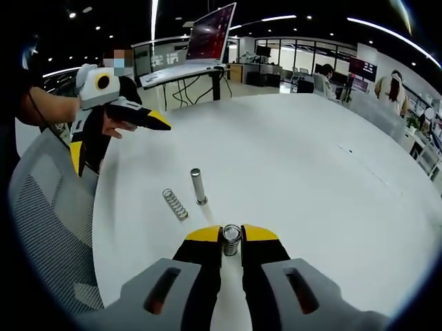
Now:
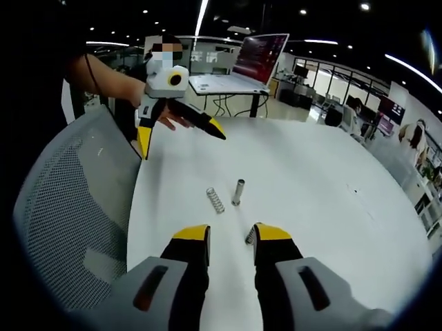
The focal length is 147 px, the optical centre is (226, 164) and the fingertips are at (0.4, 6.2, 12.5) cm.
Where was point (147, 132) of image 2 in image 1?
[78, 146]
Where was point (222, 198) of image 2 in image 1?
[182, 200]
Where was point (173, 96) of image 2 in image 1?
[107, 101]
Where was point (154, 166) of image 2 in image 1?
[109, 178]
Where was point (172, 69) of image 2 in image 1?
[97, 72]
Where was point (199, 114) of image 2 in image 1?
[137, 110]
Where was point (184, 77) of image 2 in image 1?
[111, 76]
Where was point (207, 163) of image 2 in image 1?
[164, 160]
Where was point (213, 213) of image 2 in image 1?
[176, 221]
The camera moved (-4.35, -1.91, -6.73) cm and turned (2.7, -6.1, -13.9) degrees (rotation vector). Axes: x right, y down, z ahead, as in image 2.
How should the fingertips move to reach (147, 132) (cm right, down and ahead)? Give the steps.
In image 1: (78, 146)
Lens distortion: too large to triangulate
Depth by eye: about 20.0 cm
Right of the camera: about -12.3 cm
Down from the camera: about -4.9 cm
From the fingertips = (right, down, depth) - fingertips = (-12.3, -4.9, 20.0) - (0.4, 6.2, 12.5) = (-12.7, -11.1, 7.5) cm
Would the fingertips close on that exact spot? no
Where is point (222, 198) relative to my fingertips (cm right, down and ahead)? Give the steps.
In image 1: (182, 200)
Lens distortion: small
With the camera's turn undone = (182, 200) rotated by (-2.7, 6.1, 13.9) degrees = (190, 197)
Disparity in x = 190 - 222 = -32 px
Pixels from centre = 190 - 226 = -36 px
Depth = (focal length * move right - pixels from centre * move ahead) / disparity = (147 * (-4.35) - (-36) * (-6.73)) / (-32) = (-639.45 - 242.28) / (-32) = -881.73 / (-32) = 27.6 cm
Right of the camera: about -0.9 cm
Down from the camera: about 6.7 cm
From the fingertips = (right, down, depth) - fingertips = (-0.9, 6.7, 27.6) - (0.4, 6.2, 12.5) = (-1.3, 0.5, 15.1) cm
Would the fingertips close on that exact spot? no
